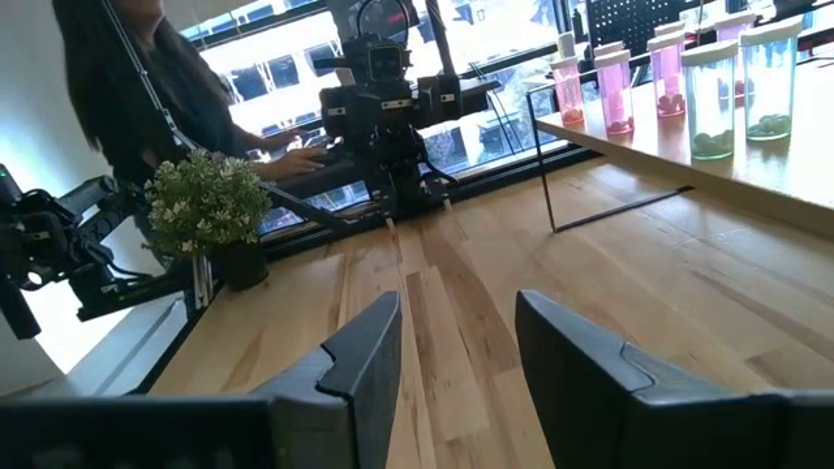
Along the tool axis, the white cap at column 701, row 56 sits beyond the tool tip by 15.0 cm.
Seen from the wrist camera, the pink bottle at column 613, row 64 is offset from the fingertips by 17.3 cm right.
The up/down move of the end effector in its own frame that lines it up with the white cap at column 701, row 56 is 6.6 cm up.
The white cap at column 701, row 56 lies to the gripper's right.
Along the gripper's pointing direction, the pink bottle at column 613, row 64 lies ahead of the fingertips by 35.0 cm.
